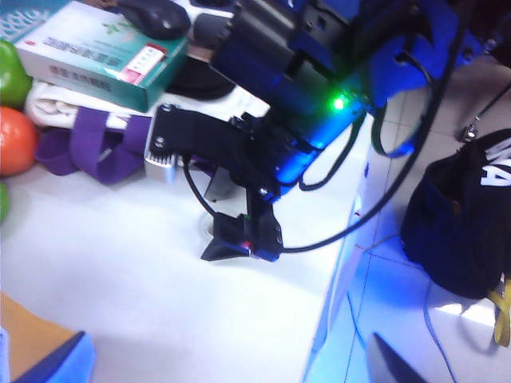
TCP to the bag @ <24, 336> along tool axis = 15.5 centimetres.
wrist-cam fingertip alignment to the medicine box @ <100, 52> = Left 16.7 centimetres / up 2.2 centimetres.
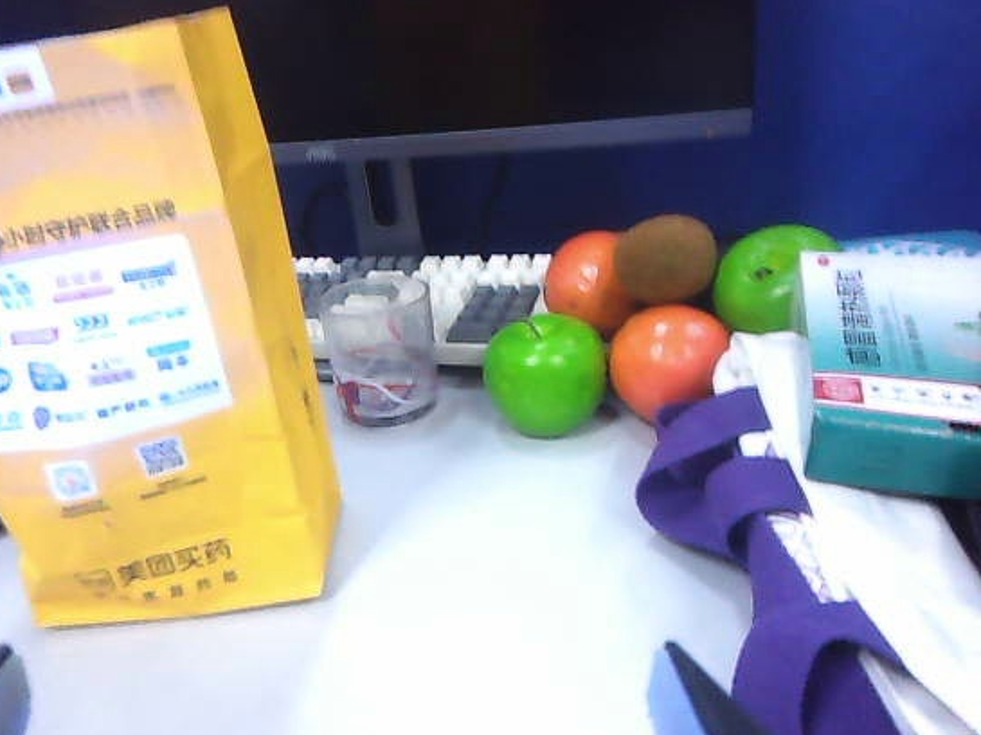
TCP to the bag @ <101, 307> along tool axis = 23.6 centimetres.
